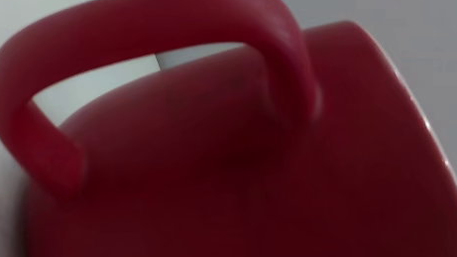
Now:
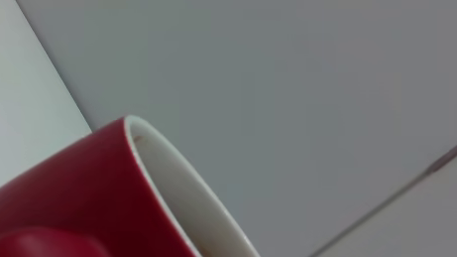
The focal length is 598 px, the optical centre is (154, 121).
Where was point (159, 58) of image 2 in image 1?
out of view
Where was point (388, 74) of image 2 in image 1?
out of view
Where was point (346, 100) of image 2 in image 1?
out of view
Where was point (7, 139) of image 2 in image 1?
out of view
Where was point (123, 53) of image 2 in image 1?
out of view
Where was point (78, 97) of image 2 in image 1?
out of view
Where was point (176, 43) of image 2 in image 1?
out of view
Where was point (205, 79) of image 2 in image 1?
out of view
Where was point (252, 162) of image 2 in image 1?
out of view
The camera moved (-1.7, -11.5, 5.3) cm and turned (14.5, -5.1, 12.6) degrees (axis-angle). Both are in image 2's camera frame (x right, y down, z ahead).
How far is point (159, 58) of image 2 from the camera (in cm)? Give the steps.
Same point in image 1: out of view, so can't triangulate
Depth: about 53.4 cm
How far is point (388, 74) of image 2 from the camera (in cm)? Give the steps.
Same point in image 1: out of view, so can't triangulate
Depth: about 44.8 cm
